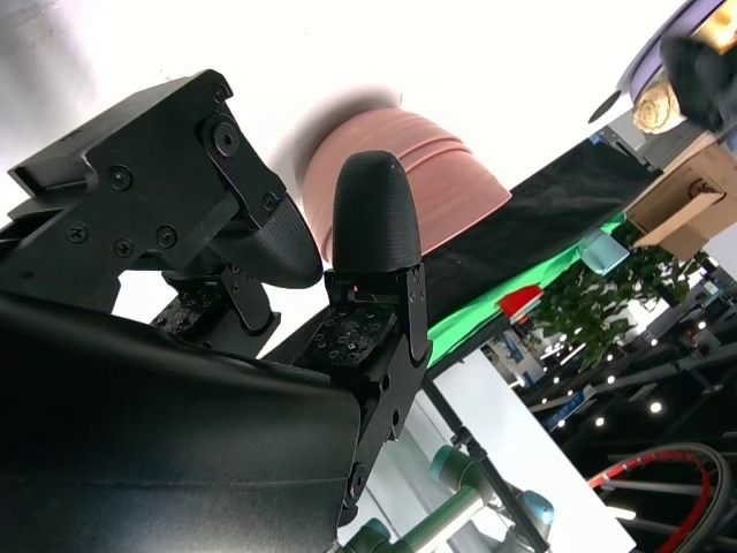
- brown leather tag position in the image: Not in frame
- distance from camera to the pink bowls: 11.2 inches
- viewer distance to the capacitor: Not in frame
